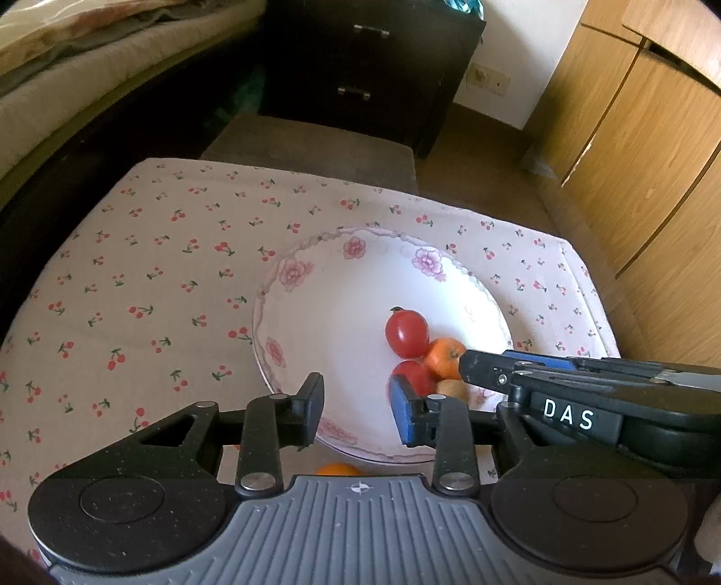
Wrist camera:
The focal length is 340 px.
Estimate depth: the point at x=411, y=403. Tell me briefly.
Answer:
112 millimetres, roughly.
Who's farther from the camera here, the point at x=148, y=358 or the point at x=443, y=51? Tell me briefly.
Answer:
the point at x=443, y=51
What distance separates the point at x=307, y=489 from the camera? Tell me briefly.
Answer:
I'd estimate 59 millimetres.
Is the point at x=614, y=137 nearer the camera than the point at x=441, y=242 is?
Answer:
No.
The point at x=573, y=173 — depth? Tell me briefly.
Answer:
I'd estimate 891 millimetres.
